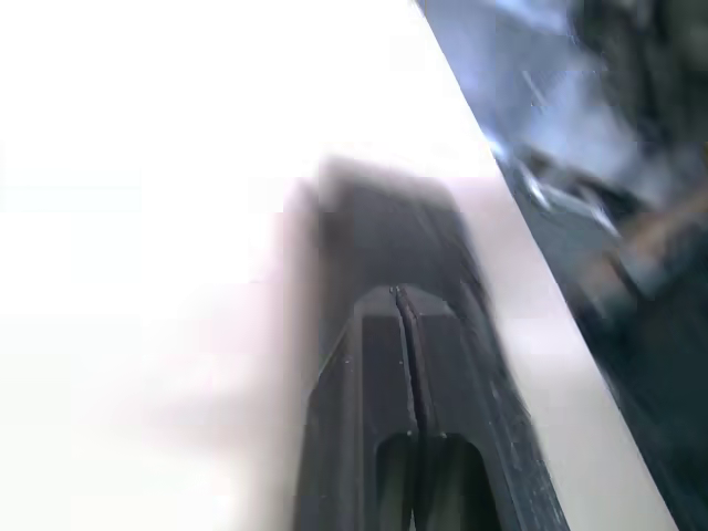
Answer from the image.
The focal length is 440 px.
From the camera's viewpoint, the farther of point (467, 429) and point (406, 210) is point (406, 210).
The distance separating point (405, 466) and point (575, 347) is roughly 19.0 centimetres.
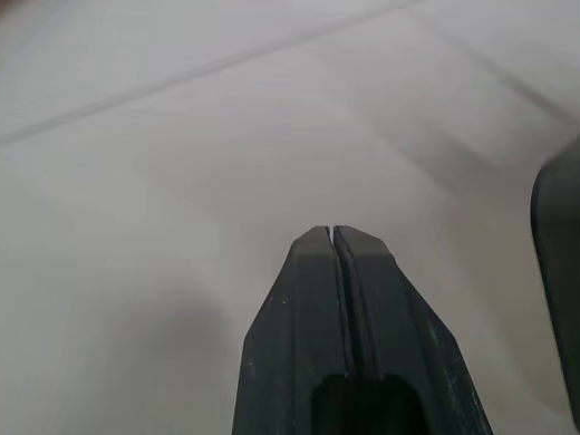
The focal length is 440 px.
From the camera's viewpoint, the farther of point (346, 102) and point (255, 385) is point (346, 102).
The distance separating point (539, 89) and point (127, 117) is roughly 21.7 centimetres.
